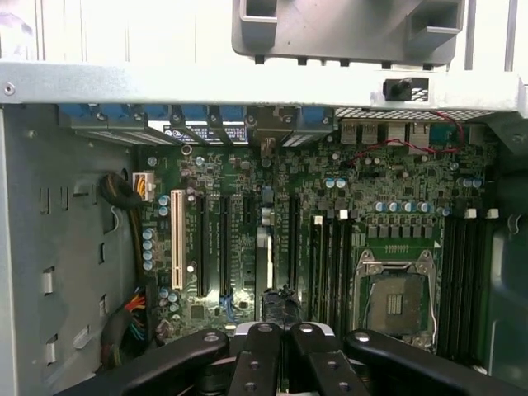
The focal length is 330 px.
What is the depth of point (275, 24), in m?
0.259
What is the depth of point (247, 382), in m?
0.075
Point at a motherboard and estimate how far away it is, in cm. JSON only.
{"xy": [328, 226], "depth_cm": 28.8}
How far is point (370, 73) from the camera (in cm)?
13.7
